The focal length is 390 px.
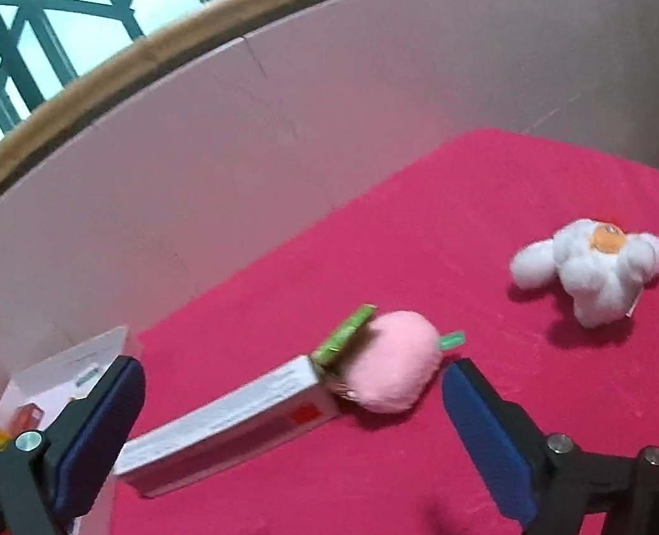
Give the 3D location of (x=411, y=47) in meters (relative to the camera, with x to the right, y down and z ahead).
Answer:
(0.116, -0.290, 0.449)

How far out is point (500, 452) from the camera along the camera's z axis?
7.7 centimetres

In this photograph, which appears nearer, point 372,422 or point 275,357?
point 372,422

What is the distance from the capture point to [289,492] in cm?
22.4

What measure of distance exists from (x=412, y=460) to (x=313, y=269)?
0.800 ft

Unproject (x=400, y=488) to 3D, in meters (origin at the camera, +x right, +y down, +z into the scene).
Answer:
(0.045, 0.130, 0.200)

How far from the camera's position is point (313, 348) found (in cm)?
32.4

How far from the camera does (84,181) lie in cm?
36.9

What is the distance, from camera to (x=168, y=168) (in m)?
0.40

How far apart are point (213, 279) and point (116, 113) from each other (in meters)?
0.24

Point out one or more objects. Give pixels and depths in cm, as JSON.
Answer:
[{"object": "white tray", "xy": [97, 352], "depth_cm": 41.7}, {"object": "grey board wall", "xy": [299, 100], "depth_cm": 42.7}, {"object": "pink plush ball", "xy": [390, 367], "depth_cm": 22.9}, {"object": "long white carton", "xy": [230, 430], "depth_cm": 23.4}, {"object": "red cloth", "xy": [488, 257], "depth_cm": 31.8}, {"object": "small green packet", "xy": [343, 342], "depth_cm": 22.5}]

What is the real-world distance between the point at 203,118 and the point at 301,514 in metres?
0.39

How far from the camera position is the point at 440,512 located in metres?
0.18

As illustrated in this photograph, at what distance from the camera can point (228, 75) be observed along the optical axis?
387 mm

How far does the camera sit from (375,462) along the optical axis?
0.22 m

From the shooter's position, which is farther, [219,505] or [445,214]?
[445,214]

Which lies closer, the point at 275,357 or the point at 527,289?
the point at 527,289

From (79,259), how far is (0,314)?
0.16 meters
